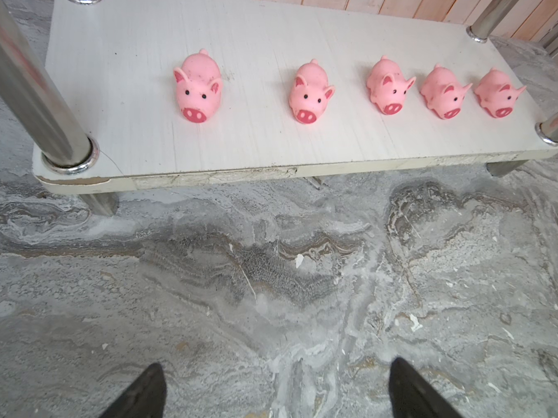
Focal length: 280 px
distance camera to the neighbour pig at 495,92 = 28cm
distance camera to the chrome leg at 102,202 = 21cm
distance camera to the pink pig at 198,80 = 19cm
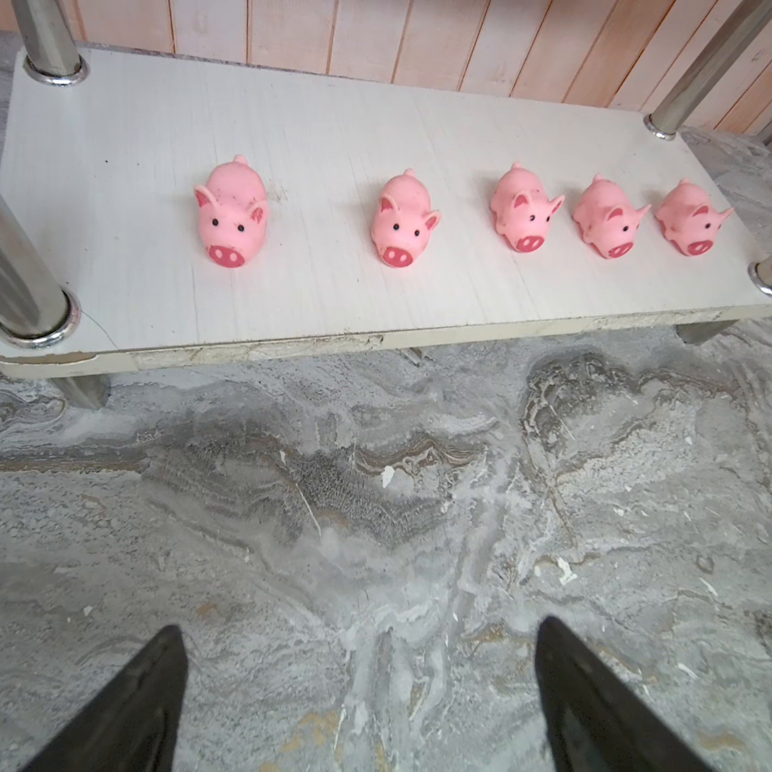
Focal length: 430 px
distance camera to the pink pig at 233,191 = 20cm
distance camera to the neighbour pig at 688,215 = 29cm
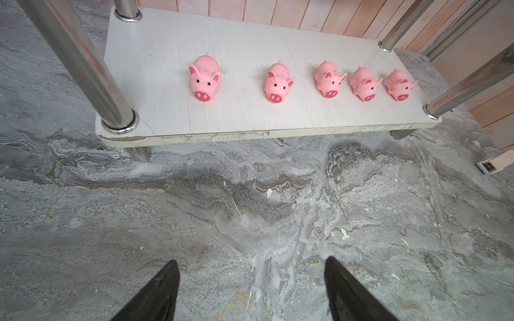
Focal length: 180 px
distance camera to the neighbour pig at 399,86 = 28cm
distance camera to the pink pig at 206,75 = 19cm
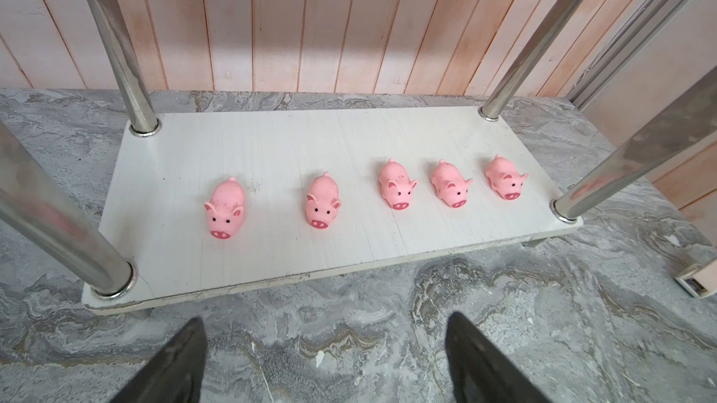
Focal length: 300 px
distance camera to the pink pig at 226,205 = 25cm
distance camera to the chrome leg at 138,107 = 30cm
